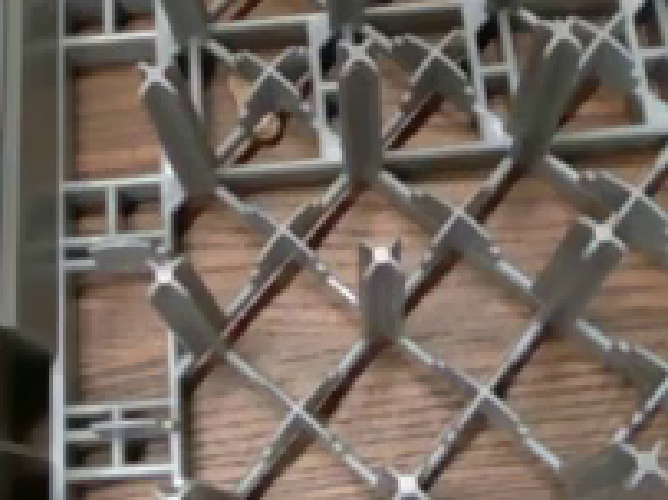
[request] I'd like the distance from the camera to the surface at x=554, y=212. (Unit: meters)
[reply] 0.351
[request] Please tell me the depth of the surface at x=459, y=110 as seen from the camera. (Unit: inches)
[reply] 14.2
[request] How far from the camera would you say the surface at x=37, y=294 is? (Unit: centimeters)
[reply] 32.1
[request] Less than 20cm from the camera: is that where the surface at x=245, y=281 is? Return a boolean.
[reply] False
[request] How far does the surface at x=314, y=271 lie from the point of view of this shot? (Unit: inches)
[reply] 13.5
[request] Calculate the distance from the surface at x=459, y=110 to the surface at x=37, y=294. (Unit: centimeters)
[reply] 14.9
